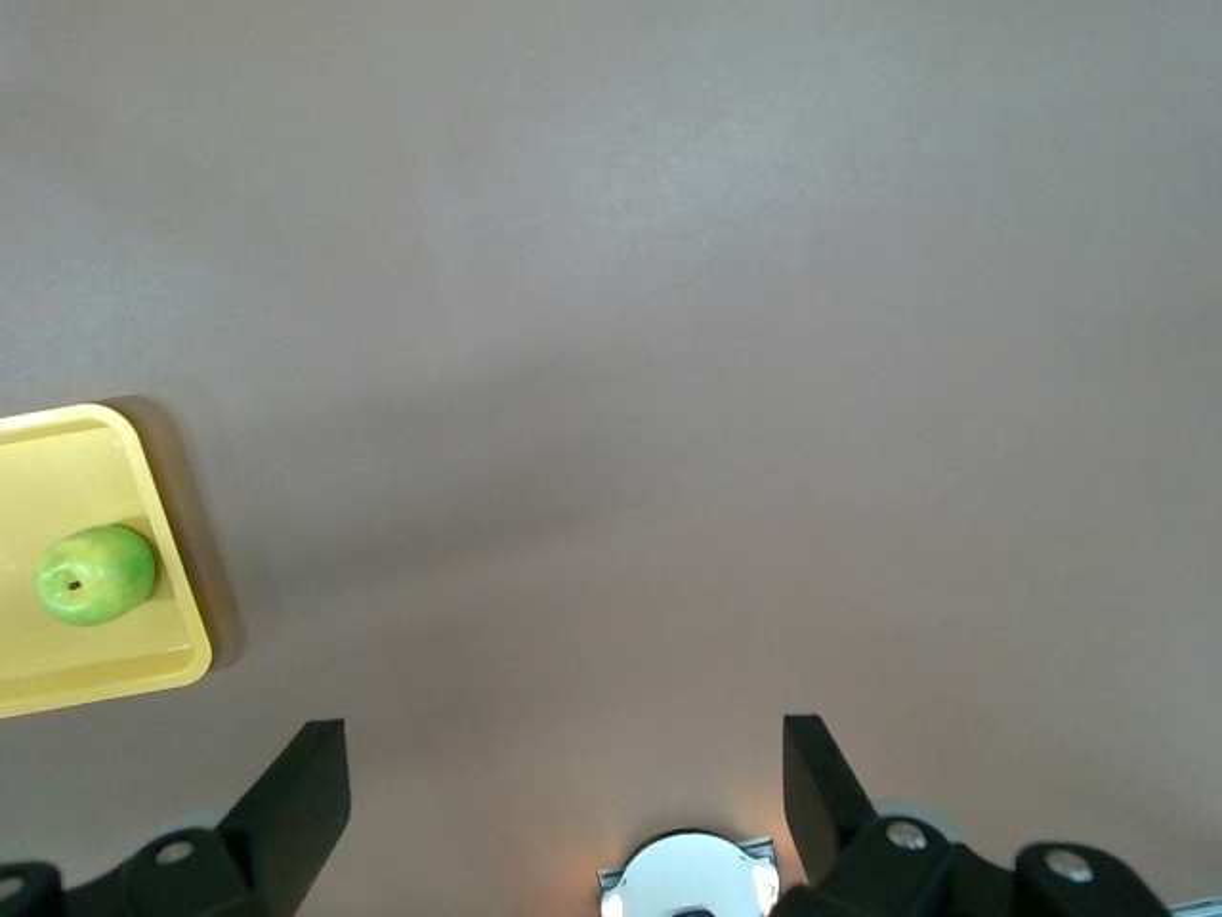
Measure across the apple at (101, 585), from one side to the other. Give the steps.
Actual size ≈ 7.6 cm
Opposite edges: (78, 534), (116, 617)
Size in the image = √((116 - 78)² + (617 - 534)²) = 91 px
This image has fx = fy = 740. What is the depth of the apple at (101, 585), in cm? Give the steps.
Distance from the camera = focal length × actual size / size in the image = 740 × 7.6 / 91 = 61.8 cm
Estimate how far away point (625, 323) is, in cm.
62.6
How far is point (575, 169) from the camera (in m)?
0.592
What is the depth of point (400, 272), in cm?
60.9
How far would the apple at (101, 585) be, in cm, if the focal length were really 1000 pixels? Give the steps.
Distance from the camera = focal length × actual size / size in the image = 1000 × 7.6 / 91 = 83.5 cm
